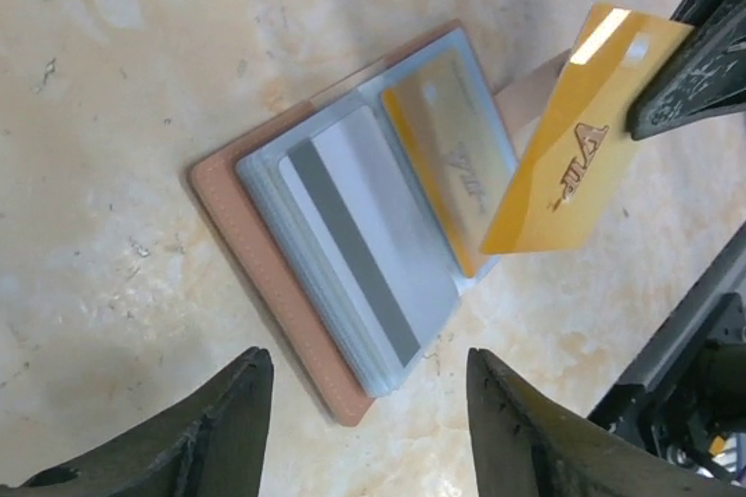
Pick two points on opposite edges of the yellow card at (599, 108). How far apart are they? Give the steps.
Actual size ≈ 8.2 cm
Endpoints: (533, 250), (643, 15)
Size in pixels = sqrt((643 - 533)^2 + (250 - 15)^2) = 259 px
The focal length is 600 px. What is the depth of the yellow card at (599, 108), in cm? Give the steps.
Distance = focal length * actual size / size in pixels = 600 * 8.2 / 259 = 19.0 cm
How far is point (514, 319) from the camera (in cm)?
29.3
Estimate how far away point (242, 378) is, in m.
0.119
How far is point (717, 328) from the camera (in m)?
0.451
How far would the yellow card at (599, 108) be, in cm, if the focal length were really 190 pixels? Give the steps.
Distance = focal length * actual size / size in pixels = 190 * 8.2 / 259 = 6.0 cm
